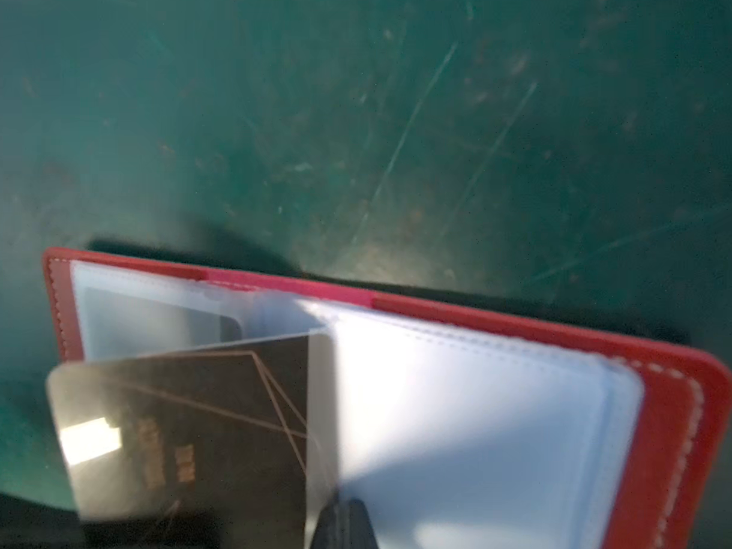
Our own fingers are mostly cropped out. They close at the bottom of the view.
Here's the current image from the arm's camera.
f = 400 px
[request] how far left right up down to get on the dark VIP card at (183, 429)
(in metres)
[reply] left by 0.03; up by 0.03
